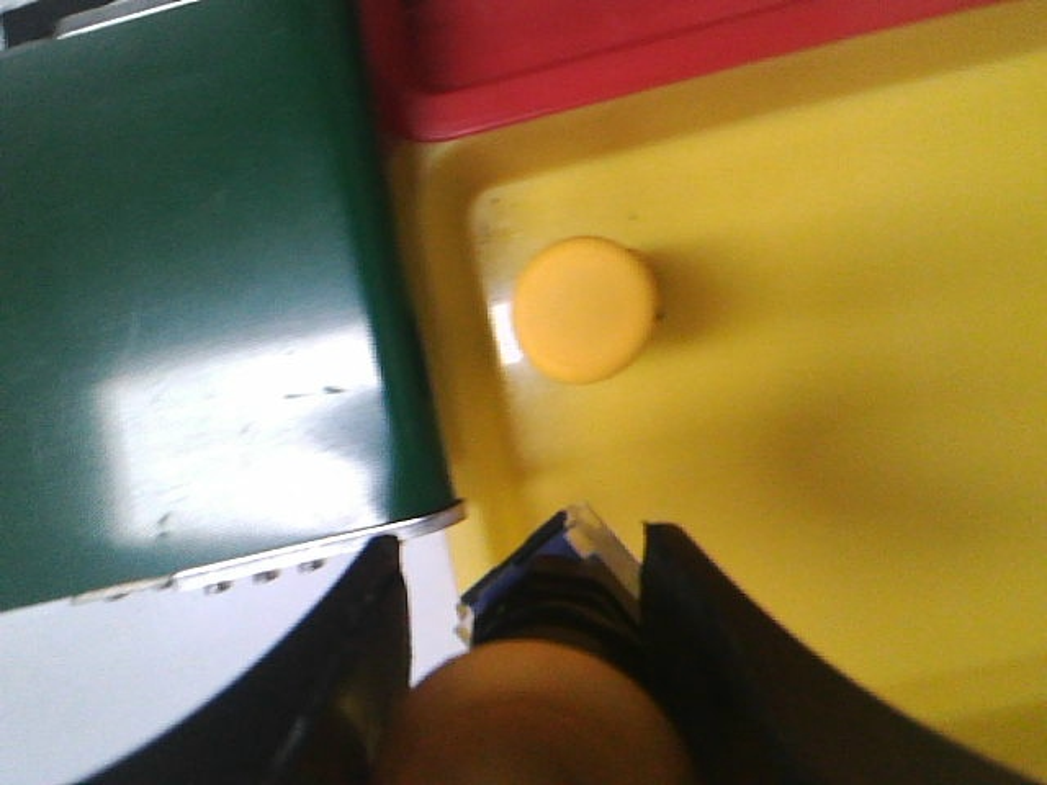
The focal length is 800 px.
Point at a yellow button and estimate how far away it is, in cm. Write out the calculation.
Position in the image: (586, 295)
Edges: (584, 237), (584, 381)
Size in pixels = 381 - 237 = 144 px
True size ≈ 3.7 cm
Depth = focal length * true size / size in pixels = 800 * 3.7 / 144 = 20.6 cm
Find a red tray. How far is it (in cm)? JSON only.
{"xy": [463, 66], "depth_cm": 28.0}
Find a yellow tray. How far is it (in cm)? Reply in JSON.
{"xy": [830, 408], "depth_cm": 27.9}
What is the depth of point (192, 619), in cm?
30.2
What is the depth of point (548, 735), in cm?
8.0
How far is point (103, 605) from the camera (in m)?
0.30
